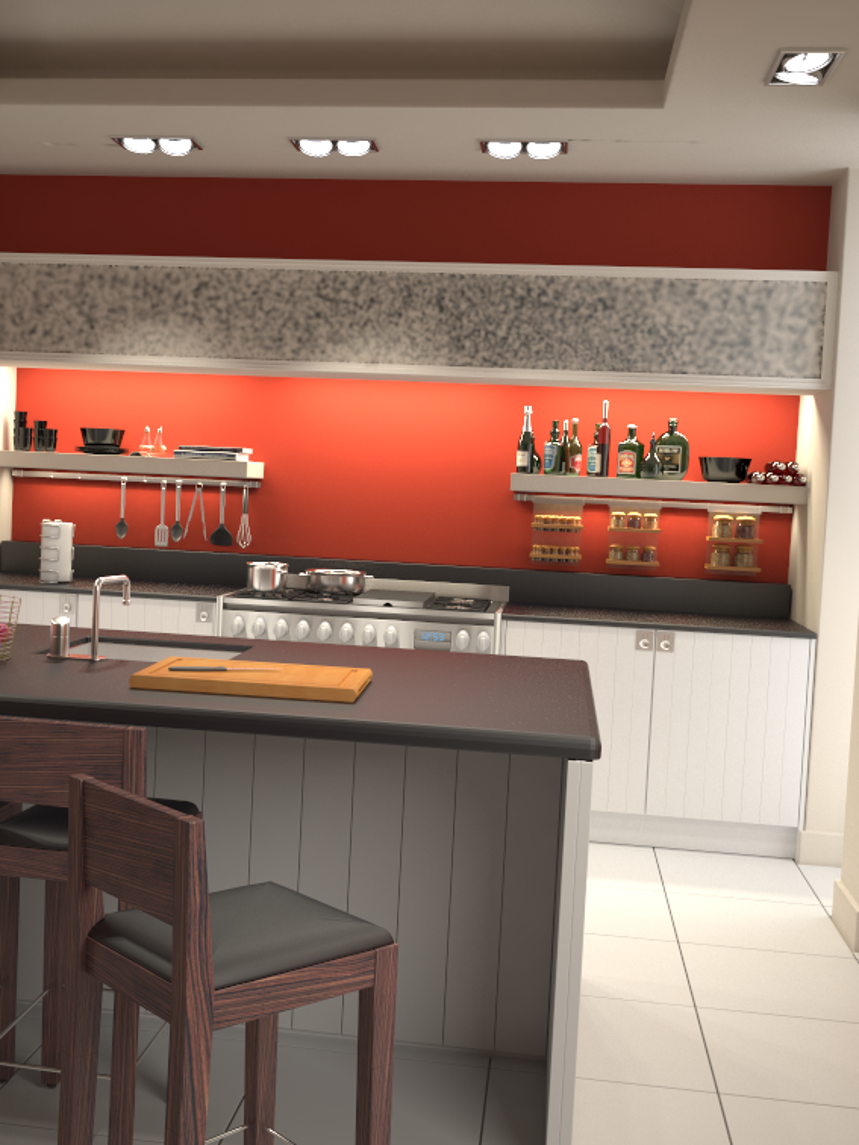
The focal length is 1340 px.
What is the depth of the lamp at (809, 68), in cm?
441.8
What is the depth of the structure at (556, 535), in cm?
668.9
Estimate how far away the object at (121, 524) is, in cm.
704.8
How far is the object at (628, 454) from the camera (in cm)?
653.2
